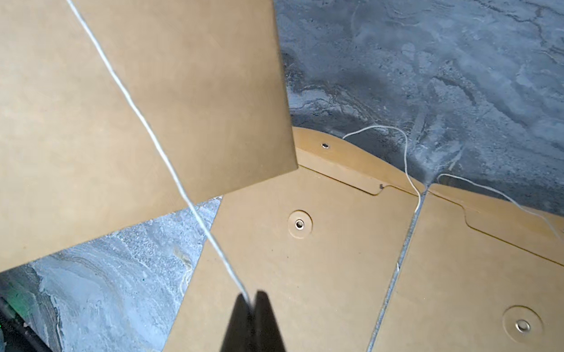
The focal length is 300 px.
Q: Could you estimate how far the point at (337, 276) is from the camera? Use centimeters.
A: 28.4 centimeters
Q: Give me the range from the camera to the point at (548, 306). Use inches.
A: 9.8 inches
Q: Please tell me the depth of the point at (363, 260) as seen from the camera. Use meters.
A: 0.280 meters
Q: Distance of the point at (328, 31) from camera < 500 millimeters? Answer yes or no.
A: yes
